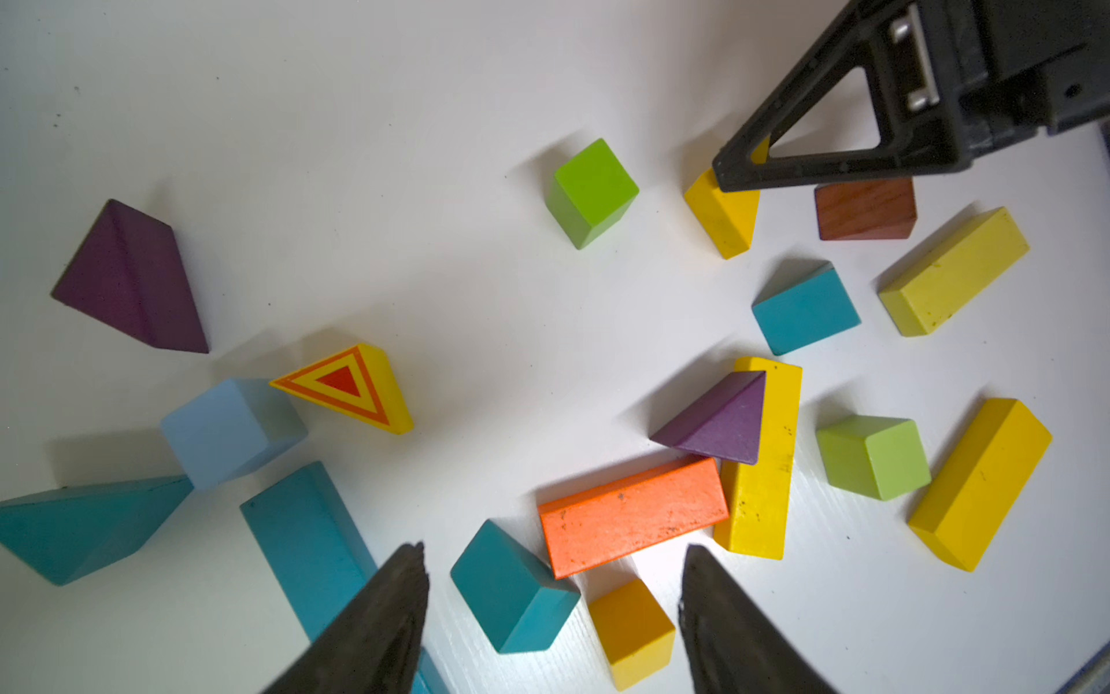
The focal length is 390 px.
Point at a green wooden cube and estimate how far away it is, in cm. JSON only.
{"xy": [591, 192], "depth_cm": 17.5}
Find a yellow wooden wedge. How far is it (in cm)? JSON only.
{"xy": [721, 221], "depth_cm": 20.0}
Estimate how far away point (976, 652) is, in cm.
21.4
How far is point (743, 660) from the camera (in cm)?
6.4
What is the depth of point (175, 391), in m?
0.173
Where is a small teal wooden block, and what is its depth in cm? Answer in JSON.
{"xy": [510, 588], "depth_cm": 16.5}
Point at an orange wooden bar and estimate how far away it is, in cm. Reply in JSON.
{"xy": [631, 516], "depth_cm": 18.1}
